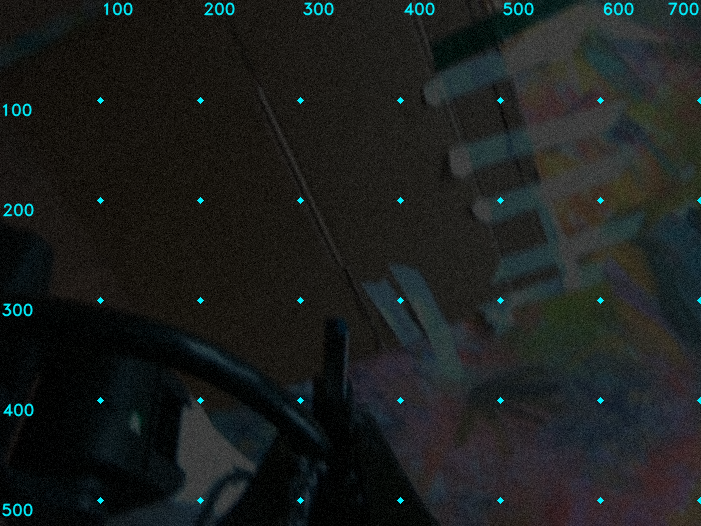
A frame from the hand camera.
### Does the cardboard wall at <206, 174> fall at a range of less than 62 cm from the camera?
No.

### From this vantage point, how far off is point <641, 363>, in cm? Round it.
111

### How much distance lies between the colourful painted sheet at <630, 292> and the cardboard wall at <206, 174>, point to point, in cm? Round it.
93

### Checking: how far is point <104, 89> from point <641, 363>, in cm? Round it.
128

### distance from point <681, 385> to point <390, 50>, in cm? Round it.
103

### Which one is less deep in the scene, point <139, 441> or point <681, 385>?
point <139, 441>

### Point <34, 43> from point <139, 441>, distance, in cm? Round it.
86

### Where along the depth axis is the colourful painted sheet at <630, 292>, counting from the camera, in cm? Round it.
104

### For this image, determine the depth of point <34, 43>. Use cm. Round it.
79

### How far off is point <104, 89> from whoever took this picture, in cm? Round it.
84

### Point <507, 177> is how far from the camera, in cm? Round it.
94

